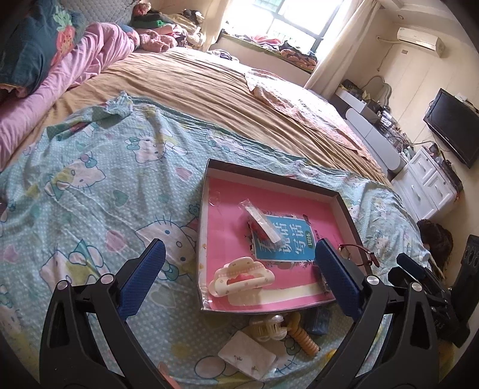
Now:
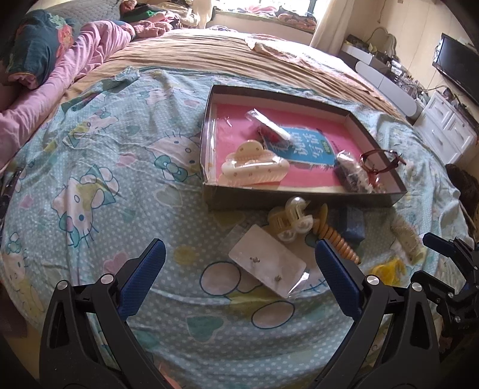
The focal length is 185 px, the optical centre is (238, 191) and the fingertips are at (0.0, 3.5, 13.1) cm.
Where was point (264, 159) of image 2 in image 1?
[253, 272]
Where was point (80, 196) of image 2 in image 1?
[72, 278]
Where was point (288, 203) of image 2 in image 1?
[268, 318]
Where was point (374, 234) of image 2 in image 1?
[336, 322]
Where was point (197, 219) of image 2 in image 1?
[189, 320]
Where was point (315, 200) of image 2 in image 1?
[291, 311]
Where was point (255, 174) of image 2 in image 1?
[243, 289]
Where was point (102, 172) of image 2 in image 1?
[92, 253]
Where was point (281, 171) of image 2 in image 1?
[266, 283]
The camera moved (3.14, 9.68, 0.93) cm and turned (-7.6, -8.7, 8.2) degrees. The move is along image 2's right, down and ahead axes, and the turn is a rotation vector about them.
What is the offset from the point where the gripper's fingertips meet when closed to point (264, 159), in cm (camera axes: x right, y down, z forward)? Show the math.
Same point in image 1: (253, 272)
Lens distortion: too large to triangulate
Depth ≈ 19.5 cm
Right of the camera = (x - centre x) × depth / focal length = (264 - 238) × 19.5 / 185 = 2.7 cm
Down from the camera = (y - centre y) × depth / focal length = (159 - 191) × 19.5 / 185 = -3.4 cm
Offset = (right, down, depth) - fingertips = (2.7, -3.4, 19.5) - (0.0, 3.5, 13.1) = (2.7, -6.9, 6.4) cm
Between the fingers? no
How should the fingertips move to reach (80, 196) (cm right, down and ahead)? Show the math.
Same point in image 1: (72, 278)
Lens distortion: too large to triangulate
Depth ≈ 15.4 cm
Right of the camera ≈ -18.3 cm
Down from the camera ≈ 0.7 cm
Offset = (right, down, depth) - fingertips = (-18.3, 0.7, 15.4) - (0.0, 3.5, 13.1) = (-18.3, -2.8, 2.3) cm
Between the fingers? no
